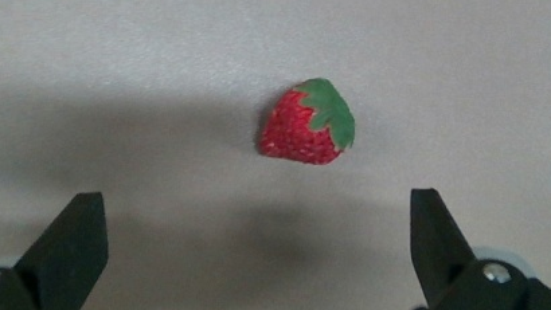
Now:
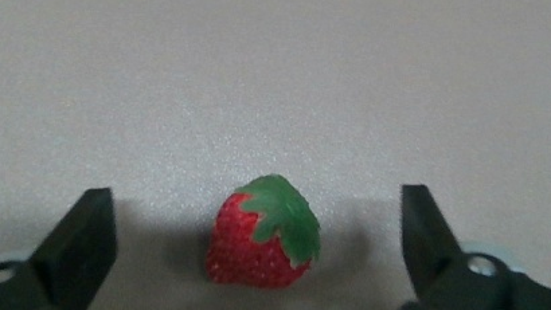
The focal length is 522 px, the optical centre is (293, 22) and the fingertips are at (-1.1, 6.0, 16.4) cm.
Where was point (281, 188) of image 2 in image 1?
[330, 90]
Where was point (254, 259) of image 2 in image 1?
[307, 142]
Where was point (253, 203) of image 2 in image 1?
[309, 100]
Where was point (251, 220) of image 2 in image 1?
[307, 113]
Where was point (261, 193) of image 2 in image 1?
[315, 93]
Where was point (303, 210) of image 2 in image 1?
[345, 109]
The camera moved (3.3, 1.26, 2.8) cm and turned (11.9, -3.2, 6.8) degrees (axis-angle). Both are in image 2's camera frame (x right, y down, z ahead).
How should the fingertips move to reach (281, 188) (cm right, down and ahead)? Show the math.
Same point in image 1: (330, 90)
Lens distortion: small
Corrected for the turn = (330, 90) rotated by (-11.9, 3.2, -6.8) degrees = (377, 199)
Shift in x = 377 - 281 = 96 px
Pixels from centre = 377 - 293 = 84 px
Depth = (focal length · move right - pixels from centre · move ahead) / shift = (522 · 3.3 - 84 · 2.8) / 96 = (1722.6 - 235.2) / 96 = 1487.4 / 96 = 15.5 cm
Right of the camera = (x - centre x) · depth / focal length = (281 - 293) · 15.5 / 522 = -0.4 cm
Down from the camera = (y - centre y) · depth / focal length = (188 - 22) · 15.5 / 522 = 4.9 cm
From the fingertips = (right, down, depth) - fingertips = (-0.4, 4.9, 15.5) - (-1.1, 6.0, 16.4) = (0.7, -1.1, -0.9) cm
Between the fingers? maybe
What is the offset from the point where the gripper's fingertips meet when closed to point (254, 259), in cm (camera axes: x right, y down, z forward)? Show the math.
Same point in image 1: (307, 142)
Lens distortion: small
Corrected for the turn = (307, 142) rotated by (-11.9, 3.2, -6.8) degrees = (360, 260)
Shift in x = 360 - 254 = 106 px
Pixels from centre = 360 - 293 = 67 px
Depth = (focal length · move right - pixels from centre · move ahead) / shift = (522 · 3.3 - 67 · 2.8) / 106 = (1722.6 - 187.6) / 106 = 1535 / 106 = 14.5 cm
Right of the camera = (x - centre x) · depth / focal length = (254 - 293) · 14.5 / 522 = -1.1 cm
Down from the camera = (y - centre y) · depth / focal length = (259 - 22) · 14.5 / 522 = 6.6 cm
From the fingertips = (right, down, depth) - fingertips = (-1.1, 6.6, 14.5) - (-1.1, 6.0, 16.4) = (0.0, 0.6, -1.9) cm
Between the fingers? yes
